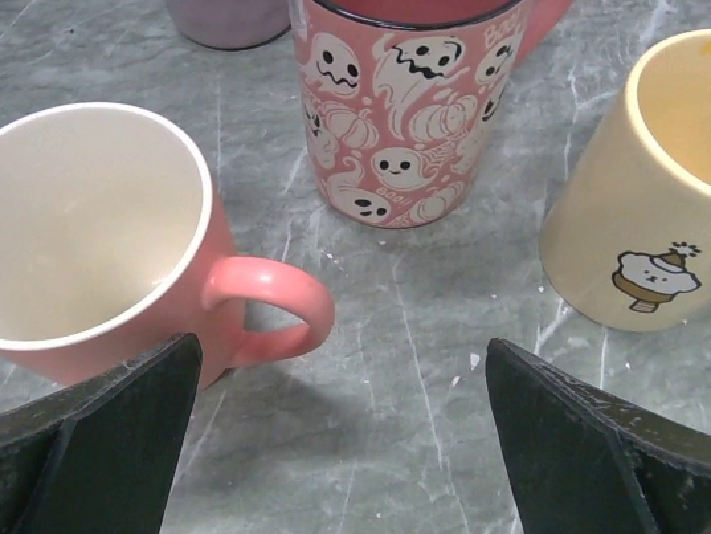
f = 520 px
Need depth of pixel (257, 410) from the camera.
~21.8 cm
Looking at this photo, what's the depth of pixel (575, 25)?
~33.1 cm
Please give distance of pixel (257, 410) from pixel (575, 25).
~30.0 cm
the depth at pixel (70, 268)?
~19.9 cm
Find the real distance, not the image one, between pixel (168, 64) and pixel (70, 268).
~17.0 cm
